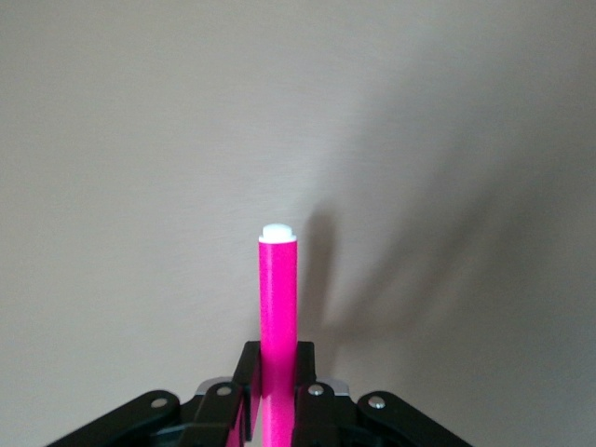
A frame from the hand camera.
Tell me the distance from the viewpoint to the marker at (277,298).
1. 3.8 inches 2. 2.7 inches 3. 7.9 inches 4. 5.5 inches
4. 5.5 inches
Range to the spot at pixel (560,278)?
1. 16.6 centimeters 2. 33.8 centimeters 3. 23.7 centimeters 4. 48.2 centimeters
1. 16.6 centimeters
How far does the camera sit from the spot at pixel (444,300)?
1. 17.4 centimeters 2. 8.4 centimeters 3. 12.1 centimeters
1. 17.4 centimeters
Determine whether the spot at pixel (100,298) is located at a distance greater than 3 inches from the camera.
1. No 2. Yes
2. Yes
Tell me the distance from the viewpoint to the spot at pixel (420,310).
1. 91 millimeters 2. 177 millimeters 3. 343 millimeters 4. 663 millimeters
2. 177 millimeters
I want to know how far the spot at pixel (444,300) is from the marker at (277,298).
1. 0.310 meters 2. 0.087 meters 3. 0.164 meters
2. 0.087 meters
